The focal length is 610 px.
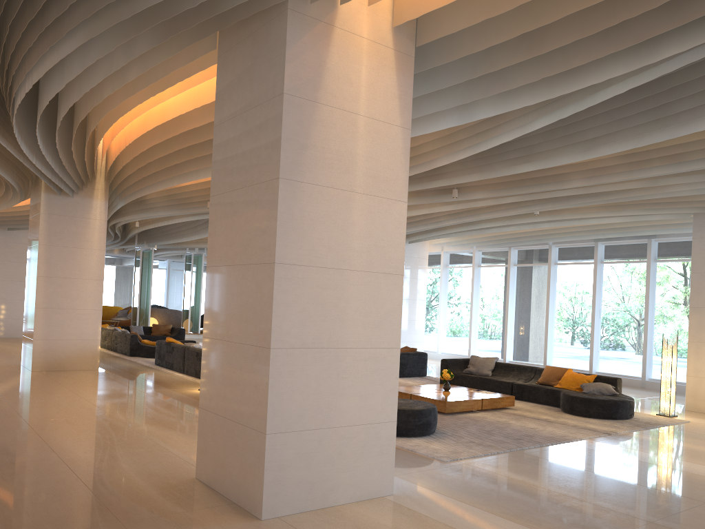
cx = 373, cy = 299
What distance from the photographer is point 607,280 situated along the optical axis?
15328 mm

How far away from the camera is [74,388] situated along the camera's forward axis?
1017cm

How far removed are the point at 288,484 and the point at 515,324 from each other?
13.8 meters

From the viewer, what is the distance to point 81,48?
18.2 ft

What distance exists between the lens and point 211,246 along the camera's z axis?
5.37 metres

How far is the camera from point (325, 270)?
4.73 metres

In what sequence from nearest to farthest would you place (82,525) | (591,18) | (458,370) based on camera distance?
(82,525) < (591,18) < (458,370)

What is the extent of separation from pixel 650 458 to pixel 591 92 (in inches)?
166

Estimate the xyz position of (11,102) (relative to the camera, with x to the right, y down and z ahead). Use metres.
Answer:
(-3.91, -2.13, 6.59)

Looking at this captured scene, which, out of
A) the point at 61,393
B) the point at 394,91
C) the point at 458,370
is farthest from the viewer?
the point at 458,370

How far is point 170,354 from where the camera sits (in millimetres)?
13251

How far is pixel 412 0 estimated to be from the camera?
4916mm

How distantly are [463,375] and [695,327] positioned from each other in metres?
4.33

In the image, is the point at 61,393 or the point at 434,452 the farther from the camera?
the point at 61,393

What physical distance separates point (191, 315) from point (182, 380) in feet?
45.1

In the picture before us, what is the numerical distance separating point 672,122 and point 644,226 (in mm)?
7842

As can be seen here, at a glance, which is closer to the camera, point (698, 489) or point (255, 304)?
point (255, 304)

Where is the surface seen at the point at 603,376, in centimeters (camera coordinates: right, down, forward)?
(402, 134, 1069)

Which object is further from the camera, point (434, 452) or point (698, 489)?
point (434, 452)

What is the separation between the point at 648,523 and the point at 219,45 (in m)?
5.39

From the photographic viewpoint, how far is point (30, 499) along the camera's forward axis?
464 cm

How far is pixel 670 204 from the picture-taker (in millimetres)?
10670

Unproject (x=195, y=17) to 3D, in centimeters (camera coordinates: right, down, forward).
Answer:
(-136, -215, 465)
